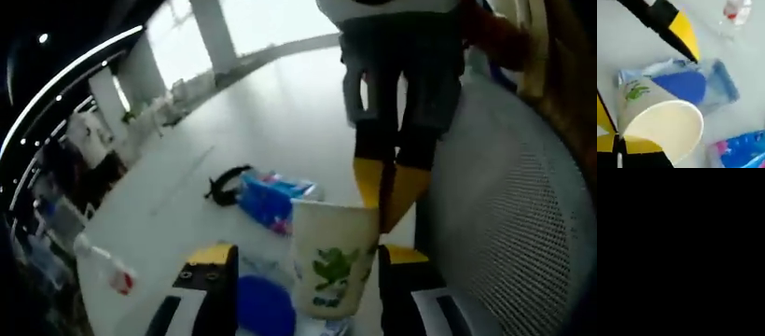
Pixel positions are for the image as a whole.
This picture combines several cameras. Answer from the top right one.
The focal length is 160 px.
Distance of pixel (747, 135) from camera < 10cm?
no

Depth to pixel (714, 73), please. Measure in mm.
320mm

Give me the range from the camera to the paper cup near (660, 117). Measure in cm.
12.2cm

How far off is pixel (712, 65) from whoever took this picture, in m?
0.328m

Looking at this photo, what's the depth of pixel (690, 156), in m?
0.245m

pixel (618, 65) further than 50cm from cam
no

